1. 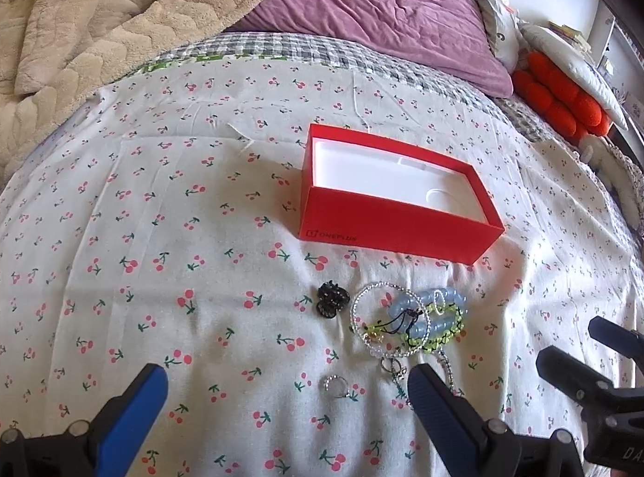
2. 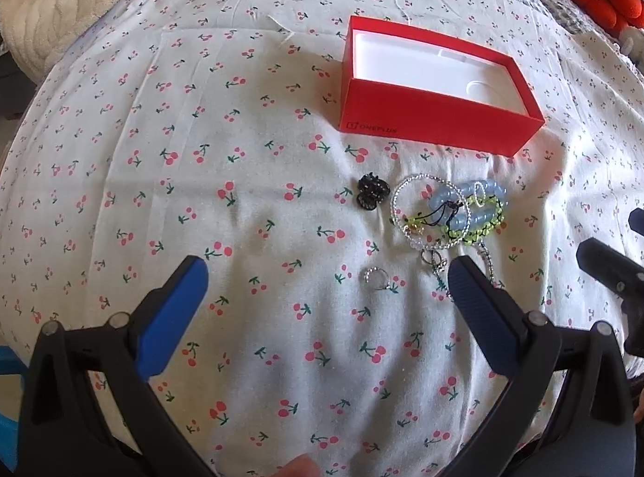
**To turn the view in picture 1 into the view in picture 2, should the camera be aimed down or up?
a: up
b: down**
b

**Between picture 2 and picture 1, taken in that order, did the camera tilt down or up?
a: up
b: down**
a

